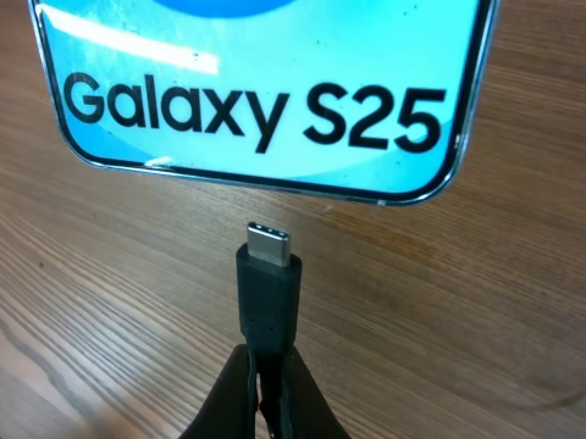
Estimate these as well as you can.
For my depth test, please say which of the spot at pixel column 195, row 168 and the spot at pixel column 54, row 154 is the farther object.
a: the spot at pixel column 195, row 168
b: the spot at pixel column 54, row 154
b
How far off is the spot at pixel column 195, row 168 from the spot at pixel column 250, row 171?
1.0 centimetres.
Camera-to-spot at pixel column 43, row 162 range?
a: 41.3 centimetres
b: 83.6 centimetres
a
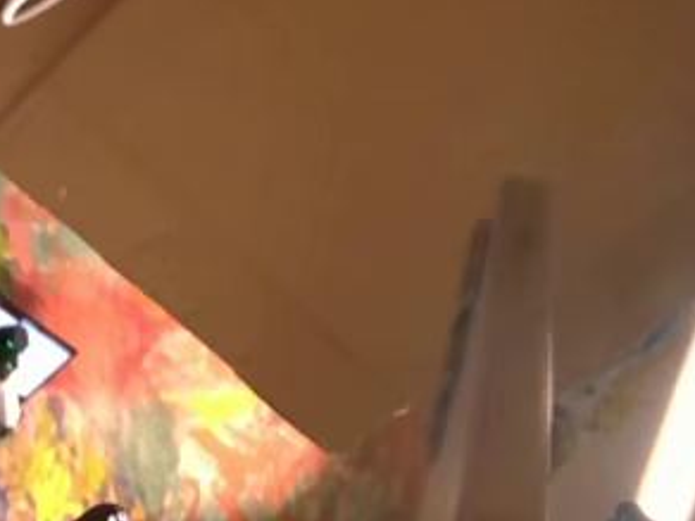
For my depth test, please say which of the spot at pixel column 672, row 312 and the spot at pixel column 605, row 488 is the farther object.
a: the spot at pixel column 605, row 488
b: the spot at pixel column 672, row 312
a
How far off is the spot at pixel column 672, row 312 from the spot at pixel column 122, row 358?
a: 424.4 centimetres
b: 201.6 centimetres
b
Camera-to-spot at pixel column 79, row 91 range?
a: 42.3 centimetres
b: 92.3 centimetres
c: 28.7 centimetres
d: 62.5 centimetres
b
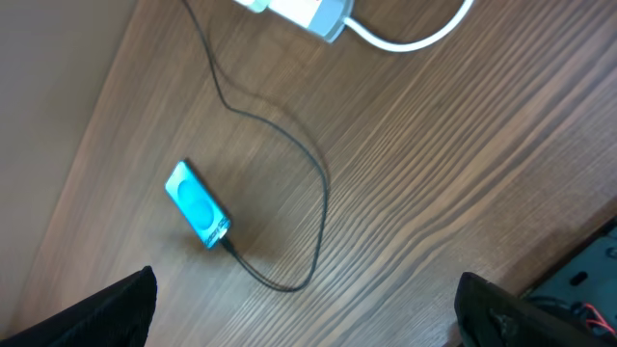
For my depth test, please say which of the spot at pixel column 481, row 201 and the spot at pixel column 181, row 126 is the farther object.
a: the spot at pixel column 481, row 201
b: the spot at pixel column 181, row 126
b
How far off is the spot at pixel column 404, row 303 from the spot at pixel column 181, row 126?
a: 43.5 centimetres
b: 74.8 centimetres
c: 25.3 centimetres
d: 14.7 centimetres
a
Camera-to-spot at pixel column 404, row 303 range?
a: 15.8 centimetres
b: 24.2 centimetres
c: 37.2 centimetres
c
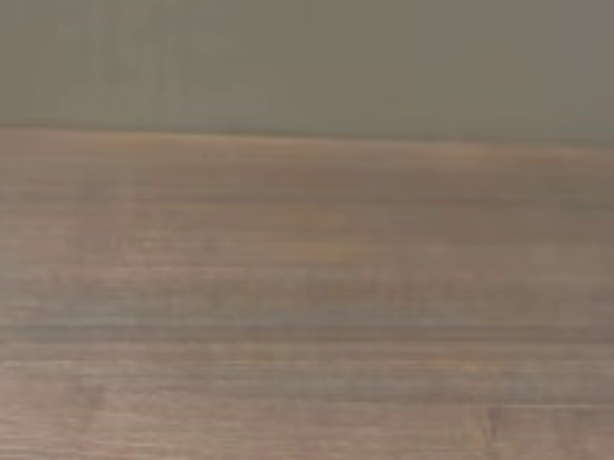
How far off is the spot at pixel column 579, row 59 from the spot at pixel column 463, row 100?
a: 8.0 centimetres
b: 4.7 centimetres
a
Camera-to-spot at pixel column 78, row 95 range?
a: 30.4 centimetres
b: 14.7 centimetres
c: 62.9 centimetres
c
